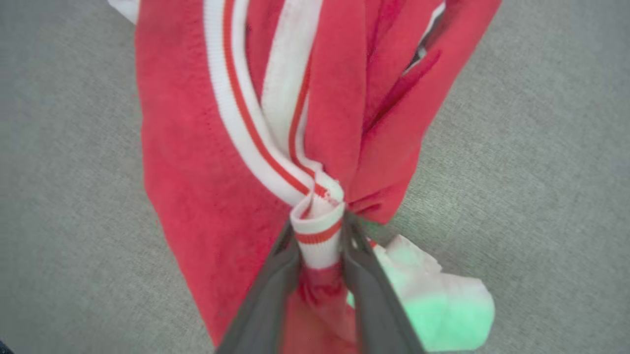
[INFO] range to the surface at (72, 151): 133mm
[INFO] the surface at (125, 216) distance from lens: 130mm
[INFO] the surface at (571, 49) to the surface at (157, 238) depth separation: 23mm
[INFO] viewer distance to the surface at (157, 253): 129mm
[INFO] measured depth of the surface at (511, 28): 150mm
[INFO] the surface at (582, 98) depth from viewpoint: 146mm
